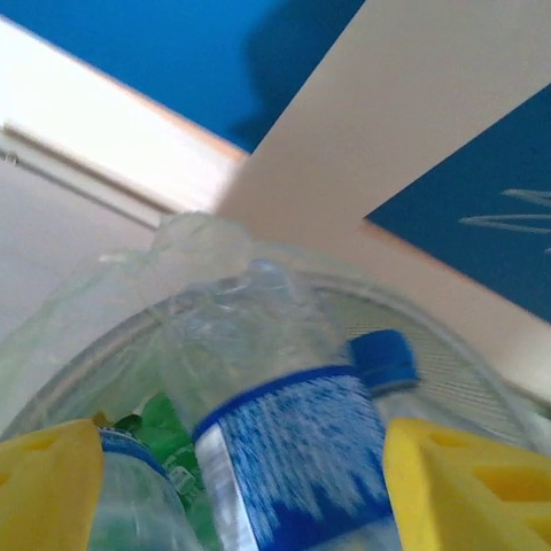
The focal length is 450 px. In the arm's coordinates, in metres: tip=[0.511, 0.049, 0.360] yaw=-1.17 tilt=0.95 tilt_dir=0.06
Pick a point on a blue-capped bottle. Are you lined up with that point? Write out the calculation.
Blue-capped bottle: at (383, 358)
Where the gripper would land if lowered straight down: (77, 470)
Error right in the picture ~ 0.084 m
Error up in the picture ~ 0.036 m
Picture right, in the arm's axes = (cos(yaw), sin(yaw)) = (cos(-1.17), sin(-1.17)) = (0.390, -0.921)
Picture up, in the arm's axes = (-sin(yaw), cos(yaw)) = (0.921, 0.390)
Move = error right * picture right + error up * picture up = 0.084 * (0.390, -0.921) + 0.036 * (0.921, 0.390) = (0.066, -0.063) m
New position = tip + move = (0.511, 0.049) + (0.066, -0.063) = (0.577, -0.014) m
Distance to move = sqrt(0.066**2 + (-0.063)**2) = 0.091 m
Lined up (within 0.02 m)? 0.091 >= 0.02, so no
